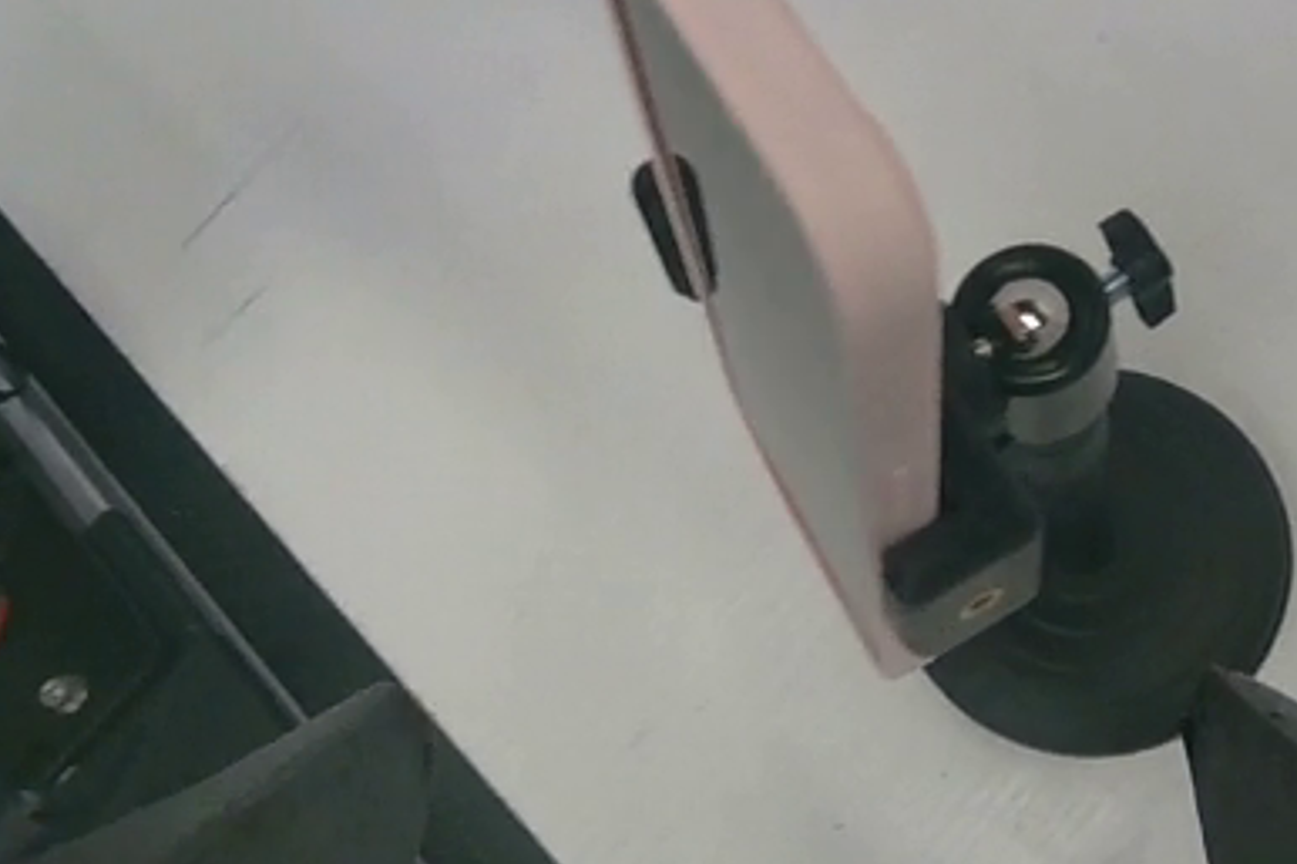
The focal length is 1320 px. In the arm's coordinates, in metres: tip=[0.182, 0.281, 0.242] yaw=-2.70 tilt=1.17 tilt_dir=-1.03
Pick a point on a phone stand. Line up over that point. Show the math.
Phone stand: pixel (1167, 566)
Going straight down, the gripper lands at: (1005, 826)
Offset right in the image: about 0.048 m
Offset up in the image: about 0.067 m
Image right, in the arm's axes = (cos(yaw), sin(yaw)) = (cos(-2.70), sin(-2.70)) = (-0.904, -0.427)
Image up, in the arm's axes = (-sin(yaw), cos(yaw)) = (0.427, -0.904)
Move = offset right * image right + offset up * image up = 0.048 * (-0.904, -0.427) + 0.067 * (0.427, -0.904) = (-0.015, -0.081) m
New position = tip + move = (0.182, 0.281) + (-0.015, -0.081) = (0.167, 0.200) m
Length of the move = sqrt((-0.015)^2 + (-0.081)^2) = 0.082 m
Lined up already (within 0.02 m)? 0.082 >= 0.02, so no
